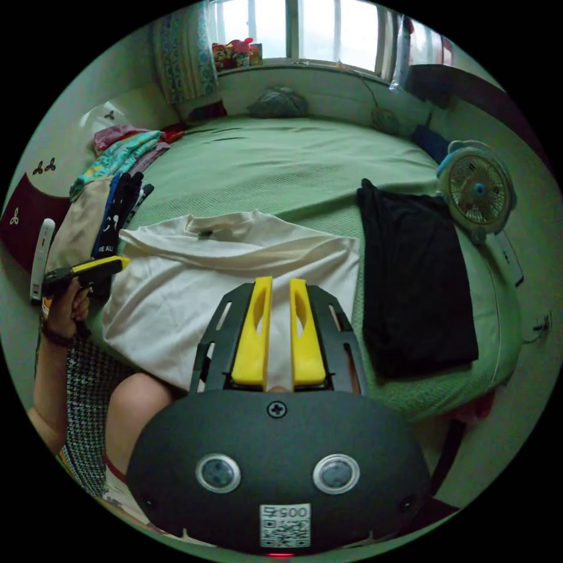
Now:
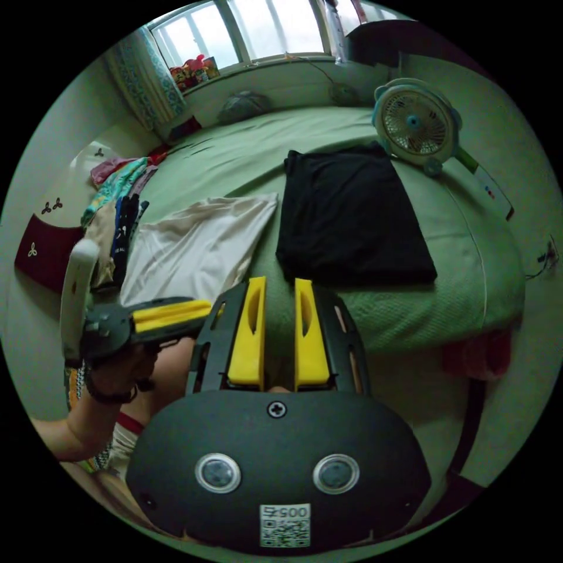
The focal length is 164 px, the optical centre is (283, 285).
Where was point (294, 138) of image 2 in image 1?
[349, 159]
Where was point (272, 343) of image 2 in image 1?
hidden
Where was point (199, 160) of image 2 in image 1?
[227, 150]
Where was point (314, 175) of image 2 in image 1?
[395, 224]
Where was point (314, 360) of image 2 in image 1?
moved
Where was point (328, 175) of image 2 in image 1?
[408, 228]
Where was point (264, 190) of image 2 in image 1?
[333, 223]
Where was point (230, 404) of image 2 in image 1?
on the gripper
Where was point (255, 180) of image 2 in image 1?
[321, 204]
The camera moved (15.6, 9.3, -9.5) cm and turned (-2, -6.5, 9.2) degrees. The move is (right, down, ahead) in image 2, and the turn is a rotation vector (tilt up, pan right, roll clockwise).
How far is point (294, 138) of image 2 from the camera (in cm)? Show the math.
Same point in image 1: (349, 159)
Lens distortion: too large to triangulate
Depth by eye ≈ 48.6 cm
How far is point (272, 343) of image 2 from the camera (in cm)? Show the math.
Same point in image 1: hidden, so can't triangulate
Depth by eye ≈ 27.6 cm
